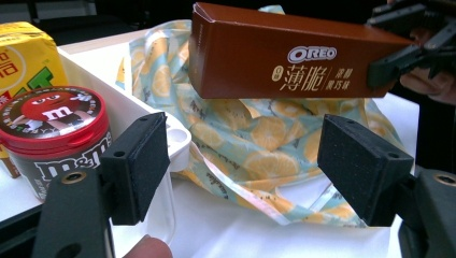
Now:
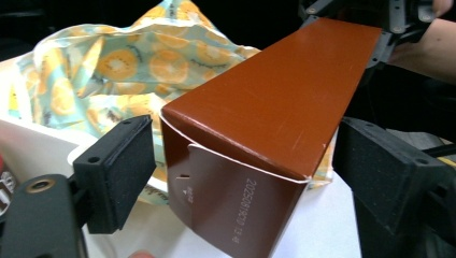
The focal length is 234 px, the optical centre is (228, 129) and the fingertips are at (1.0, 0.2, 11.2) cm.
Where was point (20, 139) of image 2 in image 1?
[124, 108]
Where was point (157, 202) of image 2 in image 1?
[218, 194]
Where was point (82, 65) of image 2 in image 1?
[177, 54]
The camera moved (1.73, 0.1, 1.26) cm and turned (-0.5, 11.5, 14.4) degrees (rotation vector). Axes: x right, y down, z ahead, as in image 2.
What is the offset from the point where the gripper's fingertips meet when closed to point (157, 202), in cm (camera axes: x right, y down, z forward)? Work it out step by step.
In image 1: (218, 194)
Lens distortion: small
Without the rotation = (218, 194) rotated by (0.5, -11.5, -14.4) degrees = (187, 200)
Shift in x = 187 − 157 = 30 px
Pixels from centre = 187 − 228 = -41 px
Depth = (focal length × move right − pixels from centre × move ahead) / shift = (234 × 1.73 − (-41) × 1.26) / 30 = (404.82 − (-51.66)) / 30 = 456.48 / 30 = 15.2 cm
Right of the camera = (x − centre x) × depth / focal length = (157 − 228) × 15.2 / 234 = -4.6 cm
Down from the camera = (y − centre y) × depth / focal length = (202 − 129) × 15.2 / 234 = 4.7 cm
Offset = (right, down, depth) − fingertips = (-4.6, 4.7, 15.2) − (1.0, 0.2, 11.2) = (-5.6, 4.5, 4.0) cm
Would closing now pinch that exact spot? no
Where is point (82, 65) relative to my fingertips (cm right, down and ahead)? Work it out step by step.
In image 1: (177, 54)
Lens distortion: small
Without the rotation = (177, 54) rotated by (0.5, -11.5, -14.4) degrees = (106, 68)
Shift in x = 106 − 82 = 24 px
Pixels from centre = 106 − 228 = -122 px
Depth = (focal length × move right − pixels from centre × move ahead) / shift = (234 × 1.73 − (-122) × 1.26) / 24 = (404.82 − (-153.72)) / 24 = 558.54 / 24 = 23.3 cm
Right of the camera ≈ -14.7 cm
Down from the camera ≈ -6.5 cm
Offset = (right, down, depth) − fingertips = (-14.7, -6.5, 23.3) − (1.0, 0.2, 11.2) = (-15.7, -6.7, 12.1) cm
Would closing now pinch that exact spot? no
